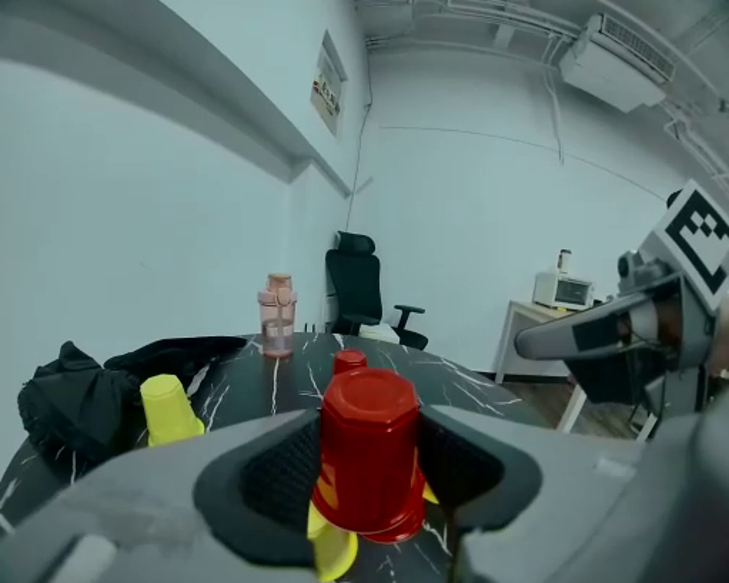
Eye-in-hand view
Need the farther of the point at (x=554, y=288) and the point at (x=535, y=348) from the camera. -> The point at (x=554, y=288).
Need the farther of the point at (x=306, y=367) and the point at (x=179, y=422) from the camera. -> The point at (x=306, y=367).
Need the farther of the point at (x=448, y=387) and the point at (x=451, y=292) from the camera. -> The point at (x=451, y=292).
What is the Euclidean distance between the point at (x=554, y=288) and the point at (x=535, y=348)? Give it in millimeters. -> 1709mm.
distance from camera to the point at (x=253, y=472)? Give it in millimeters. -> 53mm.
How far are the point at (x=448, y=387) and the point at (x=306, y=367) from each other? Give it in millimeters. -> 287mm.
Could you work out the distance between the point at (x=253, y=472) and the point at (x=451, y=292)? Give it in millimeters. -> 1782mm.
